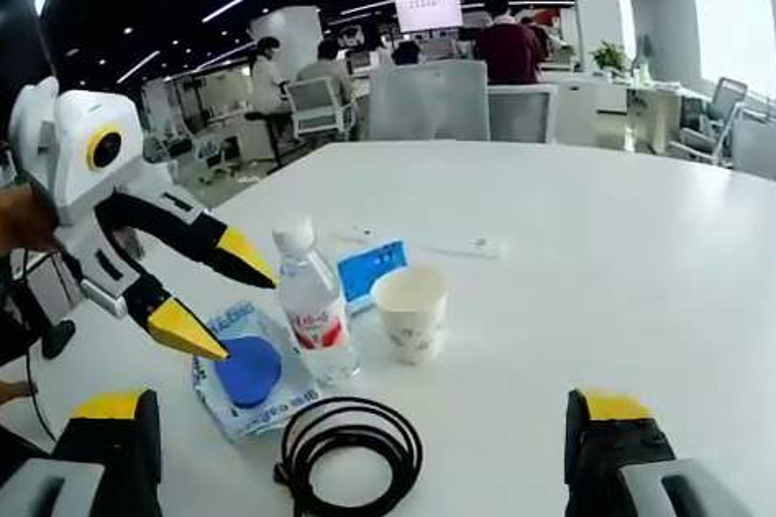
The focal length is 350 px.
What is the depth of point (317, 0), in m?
5.381
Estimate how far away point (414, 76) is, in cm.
117.7
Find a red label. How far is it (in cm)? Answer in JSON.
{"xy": [320, 332], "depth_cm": 30.5}
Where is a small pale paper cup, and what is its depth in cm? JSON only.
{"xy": [414, 312], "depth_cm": 30.8}
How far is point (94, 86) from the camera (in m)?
4.582
